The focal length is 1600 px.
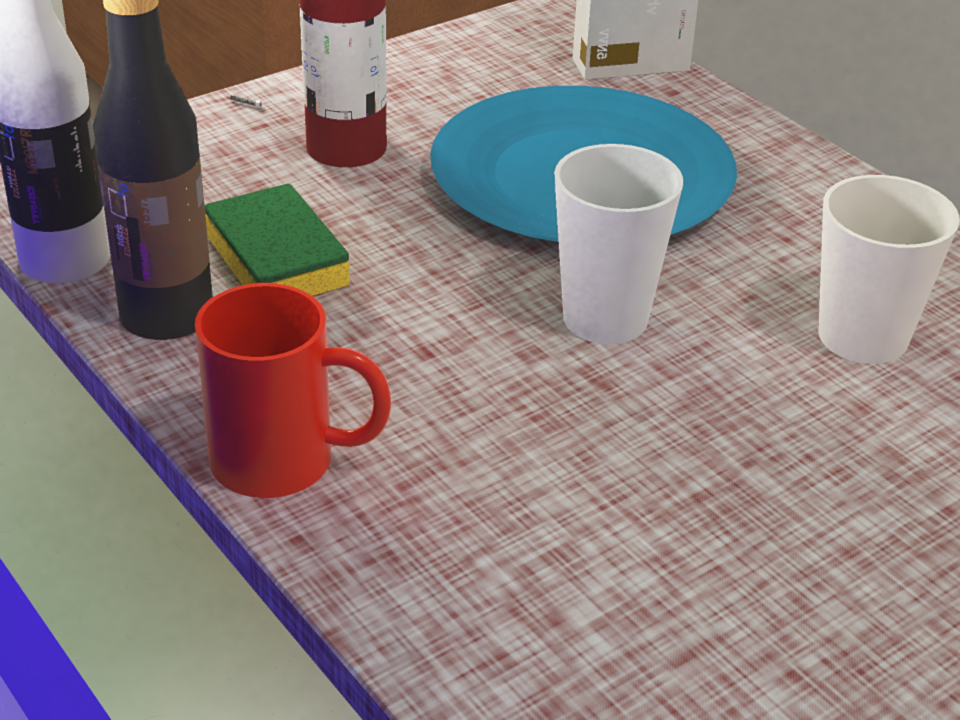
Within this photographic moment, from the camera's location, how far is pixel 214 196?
1137 mm

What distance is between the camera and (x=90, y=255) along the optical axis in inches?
41.26

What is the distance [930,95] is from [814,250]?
1.802 m

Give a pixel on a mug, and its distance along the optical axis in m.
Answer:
[275,394], 0.849 m

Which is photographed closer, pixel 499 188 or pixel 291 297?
pixel 291 297

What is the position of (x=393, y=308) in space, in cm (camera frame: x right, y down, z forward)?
(-5.6, -3.3, 103.7)

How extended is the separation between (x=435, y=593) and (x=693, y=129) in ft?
1.649

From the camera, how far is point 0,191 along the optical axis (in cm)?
113.4

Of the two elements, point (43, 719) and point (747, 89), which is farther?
point (747, 89)

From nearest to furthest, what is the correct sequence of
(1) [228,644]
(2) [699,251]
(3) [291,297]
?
(3) [291,297], (2) [699,251], (1) [228,644]

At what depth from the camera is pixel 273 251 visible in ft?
3.406

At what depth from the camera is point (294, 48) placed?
2176mm

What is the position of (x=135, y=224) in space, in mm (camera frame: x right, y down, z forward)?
(-205, -80, 951)

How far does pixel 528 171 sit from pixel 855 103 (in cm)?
171.9

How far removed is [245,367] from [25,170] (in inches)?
10.15

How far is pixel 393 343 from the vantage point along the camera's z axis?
1.007 m

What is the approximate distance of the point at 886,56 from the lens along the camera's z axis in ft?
9.473

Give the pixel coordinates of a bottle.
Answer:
(150, 180)

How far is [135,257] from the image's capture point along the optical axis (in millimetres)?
966
